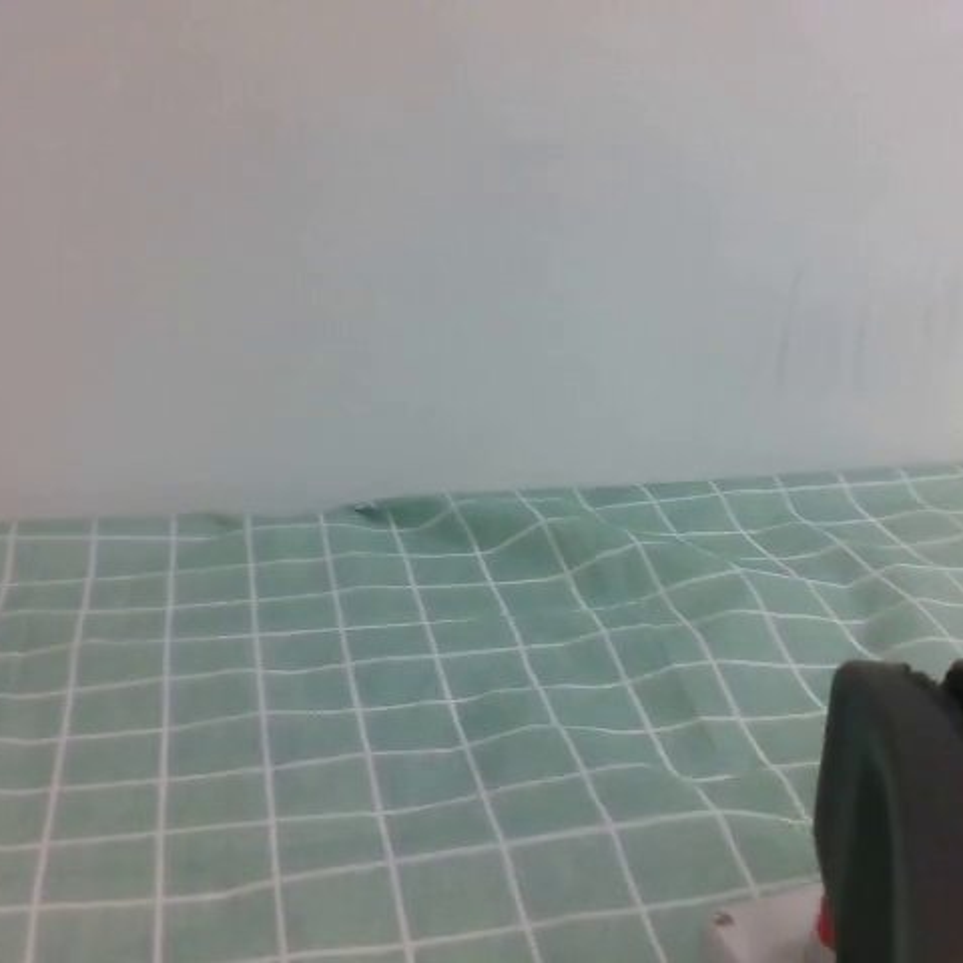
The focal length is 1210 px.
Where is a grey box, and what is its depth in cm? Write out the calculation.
Pixel: (739, 933)
Edge pixels: (713, 923), (817, 923)
Size in pixels = 817 - 713 = 104 px
Physical size ≈ 3.3 cm
Distance from the camera = focal length * physical size / size in pixels = 1210 * 3.3 / 104 = 38.4 cm
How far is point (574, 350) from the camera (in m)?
0.803
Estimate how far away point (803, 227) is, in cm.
79.3
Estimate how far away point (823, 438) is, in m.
0.872
